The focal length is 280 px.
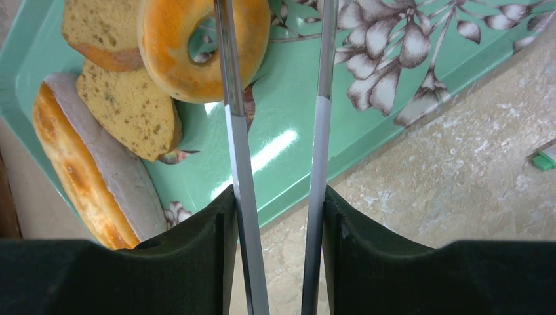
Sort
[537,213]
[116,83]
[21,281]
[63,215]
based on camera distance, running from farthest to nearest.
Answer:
1. [63,215]
2. [116,83]
3. [537,213]
4. [21,281]

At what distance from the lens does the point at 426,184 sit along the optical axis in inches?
8.11

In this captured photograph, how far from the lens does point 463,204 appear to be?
0.659 feet

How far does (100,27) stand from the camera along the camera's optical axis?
20.8cm

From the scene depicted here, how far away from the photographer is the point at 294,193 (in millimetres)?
238

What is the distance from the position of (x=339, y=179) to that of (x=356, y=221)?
0.133 m

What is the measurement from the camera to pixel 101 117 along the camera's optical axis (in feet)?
0.836

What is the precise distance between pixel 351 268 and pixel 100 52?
0.765 ft

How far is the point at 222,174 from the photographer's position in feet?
0.845

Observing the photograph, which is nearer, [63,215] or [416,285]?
[416,285]

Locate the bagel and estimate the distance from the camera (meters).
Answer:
[176,58], 0.177 meters

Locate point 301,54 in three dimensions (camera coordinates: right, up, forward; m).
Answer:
(0.013, 0.079, 0.210)

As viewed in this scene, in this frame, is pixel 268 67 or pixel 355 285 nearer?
pixel 355 285

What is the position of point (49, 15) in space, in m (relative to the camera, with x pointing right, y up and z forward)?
(-0.234, 0.146, 0.279)

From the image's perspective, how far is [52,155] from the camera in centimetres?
26.5

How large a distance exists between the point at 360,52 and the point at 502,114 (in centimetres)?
10.0

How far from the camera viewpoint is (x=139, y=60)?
21.6cm
